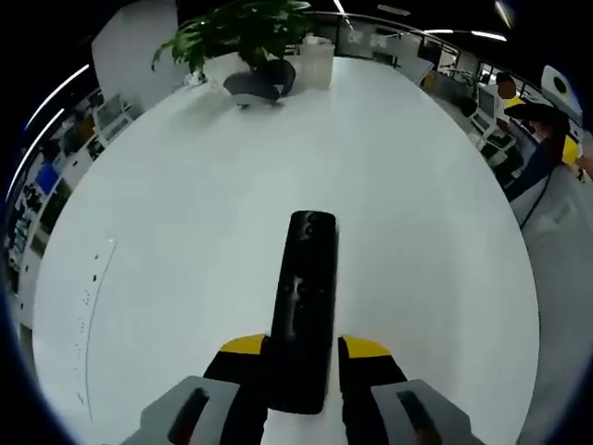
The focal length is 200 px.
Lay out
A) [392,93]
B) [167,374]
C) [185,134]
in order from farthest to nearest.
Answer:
[392,93]
[185,134]
[167,374]

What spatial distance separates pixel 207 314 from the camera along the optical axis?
0.429 ft

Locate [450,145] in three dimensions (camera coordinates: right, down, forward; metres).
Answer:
(0.271, -0.178, 0.263)

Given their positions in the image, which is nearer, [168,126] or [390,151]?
[390,151]

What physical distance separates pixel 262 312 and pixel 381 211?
5.46 inches

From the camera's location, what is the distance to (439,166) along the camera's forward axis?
0.223 meters

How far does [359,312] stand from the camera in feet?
0.436

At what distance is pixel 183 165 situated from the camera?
0.745 feet

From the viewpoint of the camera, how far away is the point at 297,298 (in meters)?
0.119

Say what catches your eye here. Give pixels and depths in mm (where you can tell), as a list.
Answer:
- clear container (317,60)
- white table (186,233): 169 mm
- long black remote control (303,301): 118 mm
- potted green plant (243,33)

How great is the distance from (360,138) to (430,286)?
21.4 cm

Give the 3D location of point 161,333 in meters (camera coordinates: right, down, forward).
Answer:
(-0.124, 0.080, 0.119)

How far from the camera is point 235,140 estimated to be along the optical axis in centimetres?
24.9

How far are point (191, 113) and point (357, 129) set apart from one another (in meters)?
0.398

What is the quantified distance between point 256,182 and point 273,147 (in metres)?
0.067

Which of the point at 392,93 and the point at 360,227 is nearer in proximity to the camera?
the point at 360,227

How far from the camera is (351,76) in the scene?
479 mm

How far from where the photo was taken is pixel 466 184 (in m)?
0.207
